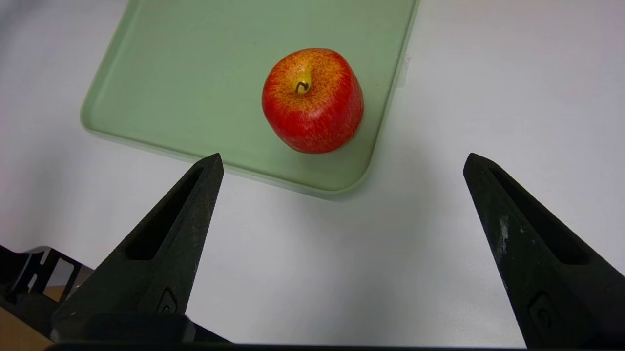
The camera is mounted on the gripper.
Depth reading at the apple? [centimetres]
Approx. 21.8 cm

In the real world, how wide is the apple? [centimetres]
Approx. 7.1 cm

